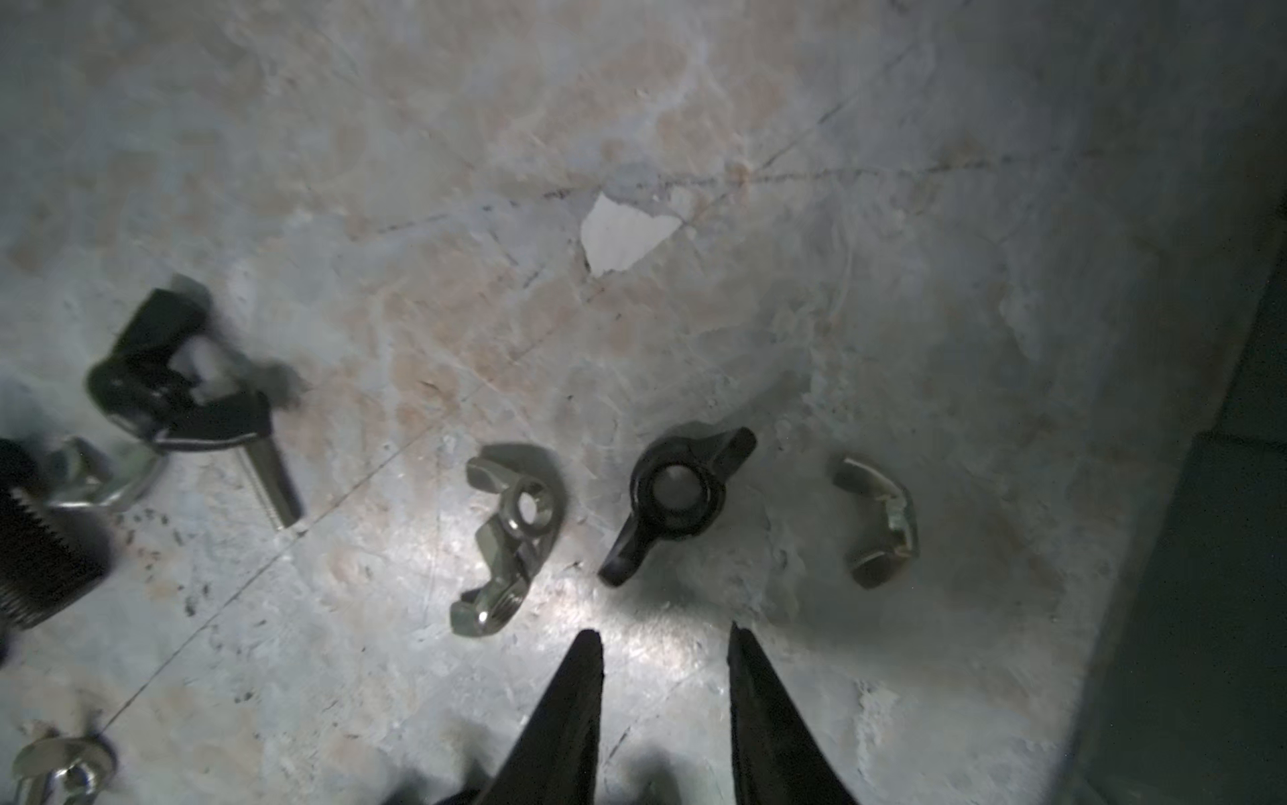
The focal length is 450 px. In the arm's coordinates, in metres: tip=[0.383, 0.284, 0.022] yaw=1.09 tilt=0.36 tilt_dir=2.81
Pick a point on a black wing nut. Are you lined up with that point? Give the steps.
Black wing nut: at (679, 498)
Spot straight below the gripper: (654, 616)
Error right in the picture ≈ 0.005 m
Error up in the picture ≈ 0.029 m
Picture right, in the arm's axes = (cos(yaw), sin(yaw)) = (cos(1.09), sin(1.09)) = (0.462, 0.887)
Picture up, in the arm's axes = (-sin(yaw), cos(yaw)) = (-0.887, 0.462)
Move = error right × picture right + error up × picture up = 0.005 × (0.462, 0.887) + 0.029 × (-0.887, 0.462) = (-0.023, 0.018) m
Goal = tip + move = (0.383, 0.284) + (-0.023, 0.018) = (0.360, 0.302) m
Distance to move = √((-0.023)² + 0.018²) = 0.029 m
Lined up (within 0.02 m)? 0.029 ≥ 0.02, so no
